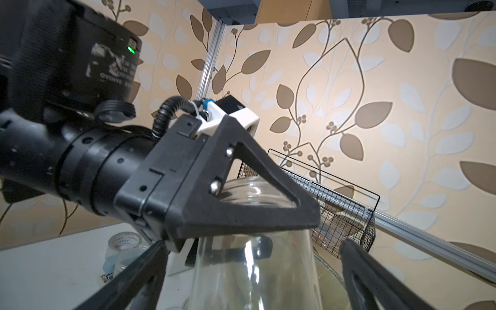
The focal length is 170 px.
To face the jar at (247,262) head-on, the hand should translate 0.3 cm to the left and 0.8 cm down.
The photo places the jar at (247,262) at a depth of 9.8 cm.
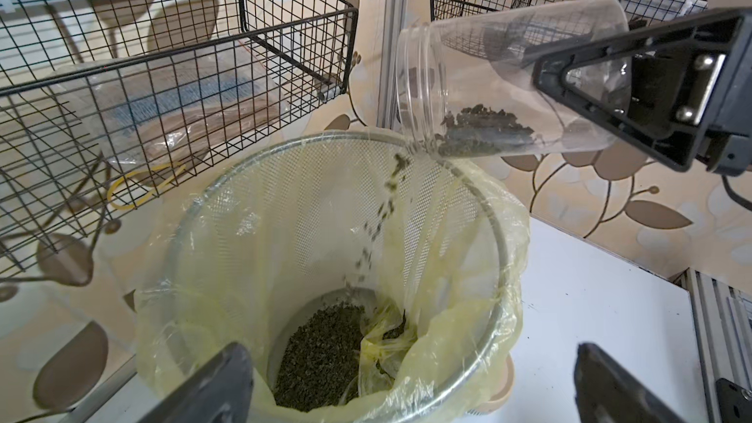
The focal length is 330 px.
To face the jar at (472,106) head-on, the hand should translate 3.5 cm to the right and 3.3 cm up.
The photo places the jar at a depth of 19.6 cm.
